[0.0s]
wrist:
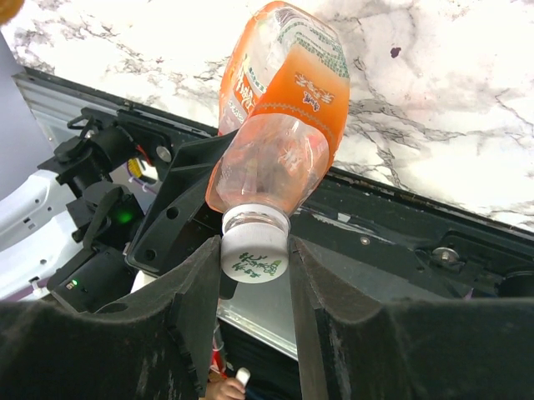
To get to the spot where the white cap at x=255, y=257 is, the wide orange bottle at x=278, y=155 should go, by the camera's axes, 11mm left, 46mm down and 21mm back.
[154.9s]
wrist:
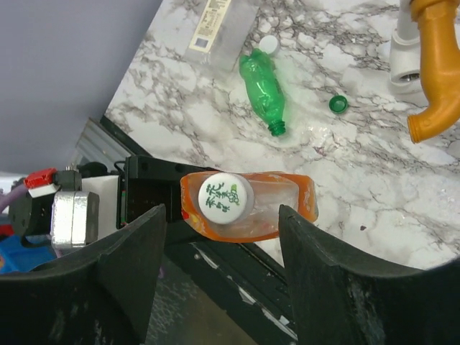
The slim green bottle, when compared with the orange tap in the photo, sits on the left.
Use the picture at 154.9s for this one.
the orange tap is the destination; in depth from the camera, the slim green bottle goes closer
